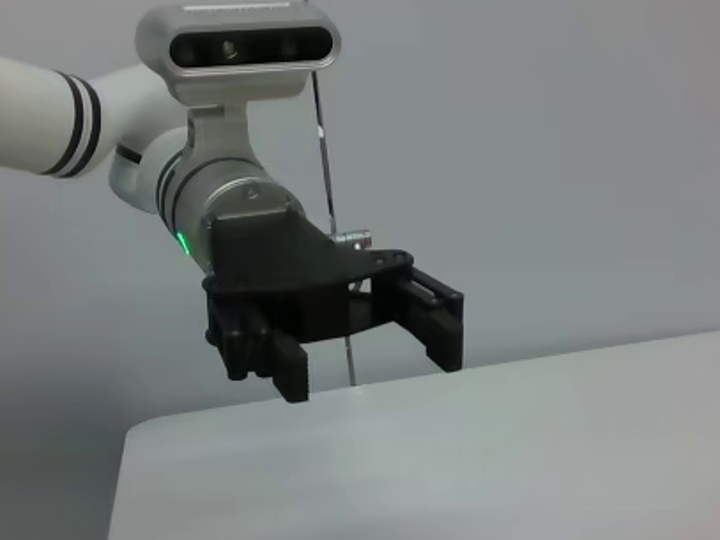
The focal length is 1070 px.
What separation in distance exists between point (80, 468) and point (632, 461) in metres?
0.471

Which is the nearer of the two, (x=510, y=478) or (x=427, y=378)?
(x=510, y=478)

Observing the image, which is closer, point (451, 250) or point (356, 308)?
point (356, 308)

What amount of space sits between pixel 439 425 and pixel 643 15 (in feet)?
1.230

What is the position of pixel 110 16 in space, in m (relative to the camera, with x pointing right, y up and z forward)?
(-0.196, 0.199, 0.843)

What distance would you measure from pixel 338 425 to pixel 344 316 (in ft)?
1.186

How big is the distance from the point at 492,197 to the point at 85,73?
1.142ft

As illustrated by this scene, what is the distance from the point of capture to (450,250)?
91.6 cm

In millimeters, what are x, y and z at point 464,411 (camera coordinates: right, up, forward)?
(81, -110, 835)

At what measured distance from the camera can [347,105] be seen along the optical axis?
2.879ft

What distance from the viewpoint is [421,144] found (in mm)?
892

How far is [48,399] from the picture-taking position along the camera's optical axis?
0.908m

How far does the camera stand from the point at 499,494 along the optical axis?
2.255 ft

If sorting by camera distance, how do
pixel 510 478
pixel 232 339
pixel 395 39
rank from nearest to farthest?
pixel 232 339, pixel 510 478, pixel 395 39

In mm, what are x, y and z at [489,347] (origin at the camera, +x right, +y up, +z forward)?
(113, -68, 940)

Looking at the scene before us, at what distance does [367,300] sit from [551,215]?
17.89 inches

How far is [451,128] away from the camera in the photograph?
891 mm

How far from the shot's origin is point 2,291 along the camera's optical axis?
884 millimetres

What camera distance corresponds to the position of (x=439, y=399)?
2.844 ft

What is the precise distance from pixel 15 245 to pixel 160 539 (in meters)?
0.316

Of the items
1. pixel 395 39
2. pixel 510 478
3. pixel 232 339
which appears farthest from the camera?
pixel 395 39

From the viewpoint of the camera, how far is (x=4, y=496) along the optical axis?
924mm
